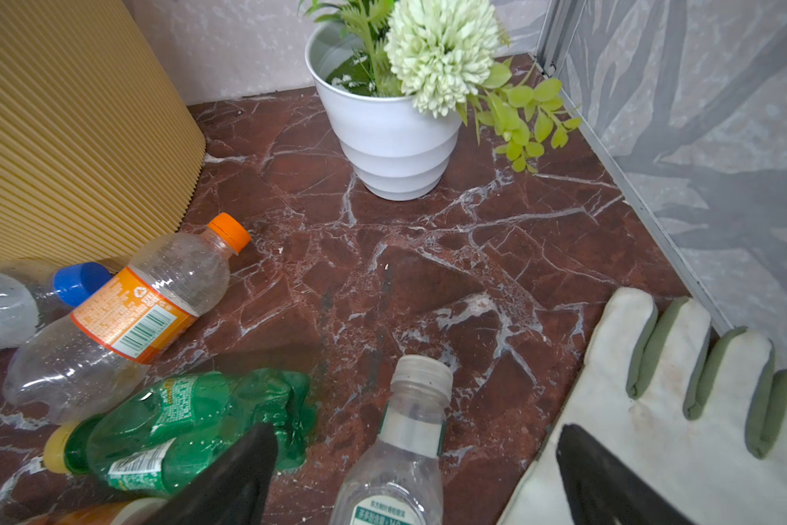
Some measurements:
Question: After the wrist spins the camera half a turn around its viewing axis, where would the white work glove be relative to the green bottle seen at x=148, y=446: right or left? Return JSON.
Answer: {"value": "left"}

Question: Suppose the arm on whichever side of the frame is closer handles the green bottle seen at x=148, y=446. Is that the left-side arm? Return JSON.
Answer: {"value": "yes"}

Question: Gust hitting the white work glove on its outward-facing side: would it move left or right in the photo? Return JSON.
Answer: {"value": "left"}

